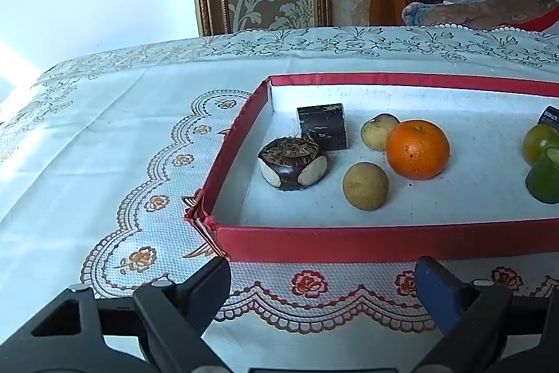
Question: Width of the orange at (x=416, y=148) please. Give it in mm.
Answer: 43 millimetres

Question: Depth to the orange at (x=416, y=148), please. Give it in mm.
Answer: 236 millimetres

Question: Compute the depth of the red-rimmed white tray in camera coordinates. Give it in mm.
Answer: 226 millimetres

